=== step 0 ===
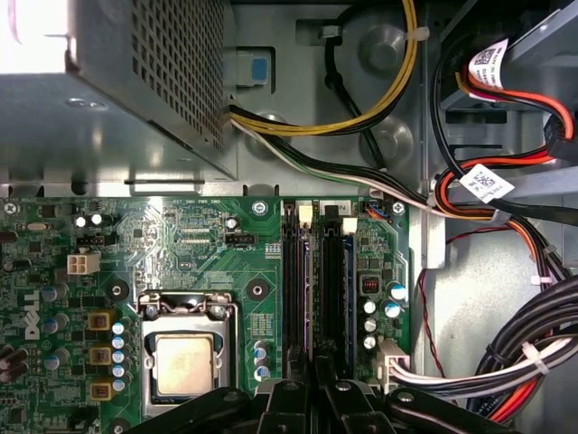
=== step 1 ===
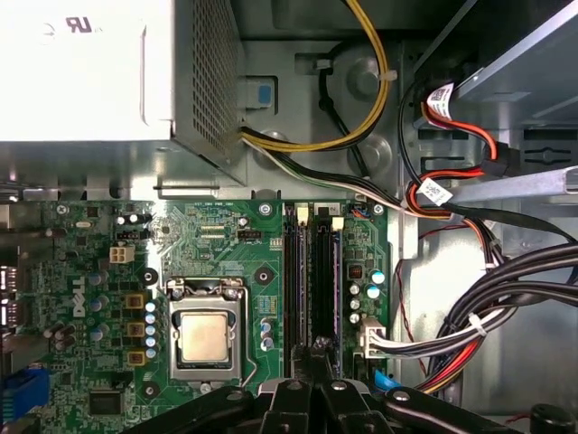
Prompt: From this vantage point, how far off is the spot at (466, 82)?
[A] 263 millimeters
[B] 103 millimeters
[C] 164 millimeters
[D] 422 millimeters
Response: [C]

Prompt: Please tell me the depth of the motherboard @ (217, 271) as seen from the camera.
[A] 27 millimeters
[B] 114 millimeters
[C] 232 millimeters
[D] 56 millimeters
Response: [C]

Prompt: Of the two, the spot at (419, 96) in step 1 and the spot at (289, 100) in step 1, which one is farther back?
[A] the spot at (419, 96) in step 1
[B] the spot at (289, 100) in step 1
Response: [B]

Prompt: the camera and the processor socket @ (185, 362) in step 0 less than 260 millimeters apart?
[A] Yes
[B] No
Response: [A]

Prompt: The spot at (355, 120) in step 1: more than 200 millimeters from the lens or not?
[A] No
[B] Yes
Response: [B]

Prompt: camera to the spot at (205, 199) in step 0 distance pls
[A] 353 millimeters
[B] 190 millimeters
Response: [B]

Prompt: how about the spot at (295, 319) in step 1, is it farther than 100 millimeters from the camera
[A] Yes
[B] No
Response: [A]

